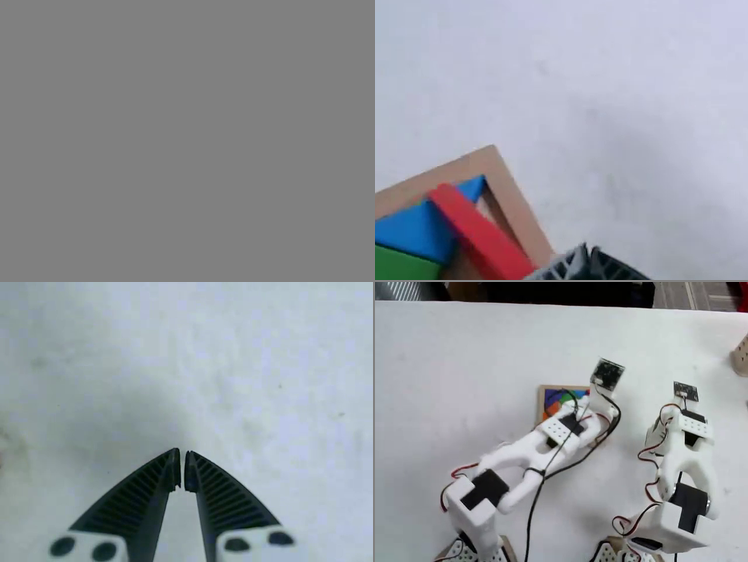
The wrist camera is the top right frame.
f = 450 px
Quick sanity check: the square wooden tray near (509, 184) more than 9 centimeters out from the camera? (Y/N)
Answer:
Y
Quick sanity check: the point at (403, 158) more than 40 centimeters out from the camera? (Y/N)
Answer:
N
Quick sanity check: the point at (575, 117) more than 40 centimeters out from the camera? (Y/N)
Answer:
N
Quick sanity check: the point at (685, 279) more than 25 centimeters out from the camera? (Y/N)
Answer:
N
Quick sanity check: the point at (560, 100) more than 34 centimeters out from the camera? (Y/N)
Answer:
N
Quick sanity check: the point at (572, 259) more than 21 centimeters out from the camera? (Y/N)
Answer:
N
